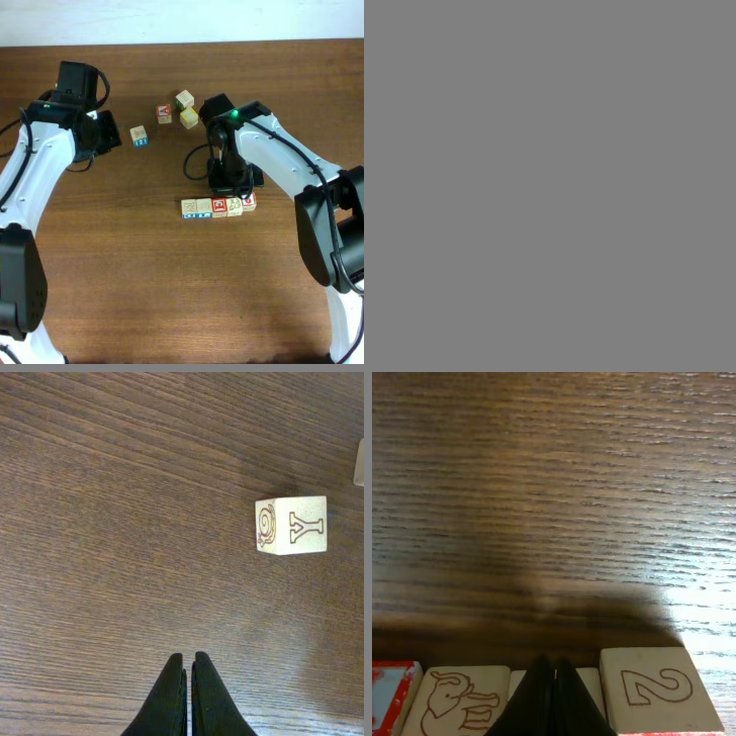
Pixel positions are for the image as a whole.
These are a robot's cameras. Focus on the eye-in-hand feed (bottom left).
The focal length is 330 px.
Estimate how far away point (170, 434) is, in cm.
18.9
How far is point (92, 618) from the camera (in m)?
0.191
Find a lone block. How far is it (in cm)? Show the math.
Location: (290, 524)
Endpoints: (256, 527), (327, 524)
Size in the image = √((327 − 256)² + (527 − 524)²) = 71 px
Real size ≈ 3.9 cm
Distance from the camera = focal length × real size ÷ size in the image = 330 × 3.9 ÷ 71 = 18.1 cm
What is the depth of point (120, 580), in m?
0.192
